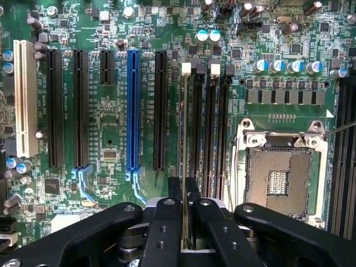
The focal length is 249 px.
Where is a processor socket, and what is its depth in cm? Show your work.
Pixel: (282, 178)
Endpoints: (231, 167), (325, 174)
Size in the image = √((325 − 231)² + (174 − 167)²) = 94 px
Real size ≈ 7.6 cm
Distance = focal length × real size / size in the image = 249 × 7.6 / 94 = 20.1 cm
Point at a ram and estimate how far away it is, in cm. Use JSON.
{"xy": [186, 135], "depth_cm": 19.4}
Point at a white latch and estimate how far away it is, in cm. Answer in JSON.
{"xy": [186, 68], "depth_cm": 17.4}
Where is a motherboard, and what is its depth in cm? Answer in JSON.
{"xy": [107, 135], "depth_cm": 19.7}
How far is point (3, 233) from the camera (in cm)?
20.0
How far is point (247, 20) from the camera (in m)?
0.18
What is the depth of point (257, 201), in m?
0.20
